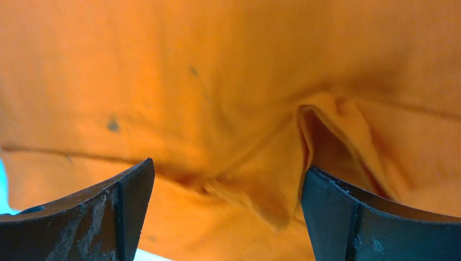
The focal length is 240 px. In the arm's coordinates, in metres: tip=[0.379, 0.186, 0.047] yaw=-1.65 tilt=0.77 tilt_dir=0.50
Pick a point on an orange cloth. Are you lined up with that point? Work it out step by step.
Orange cloth: pixel (244, 89)
Going straight down, the gripper lands at: (240, 153)
Offset right in the image ≈ 0.003 m
Offset up in the image ≈ 0.045 m
Image right, in the arm's axes = (cos(yaw), sin(yaw)) = (cos(-1.65), sin(-1.65)) = (-0.079, -0.997)
Image up, in the arm's axes = (-sin(yaw), cos(yaw)) = (0.997, -0.079)
Move = offset right × image right + offset up × image up = 0.003 × (-0.079, -0.997) + 0.045 × (0.997, -0.079) = (0.045, -0.007) m
Target = tip + move = (0.379, 0.186) + (0.045, -0.007) = (0.424, 0.179) m
Length of the move = √(0.045² + (-0.007)²) = 0.046 m
Lined up (within 0.02 m)? 0.046 ≥ 0.02, so no
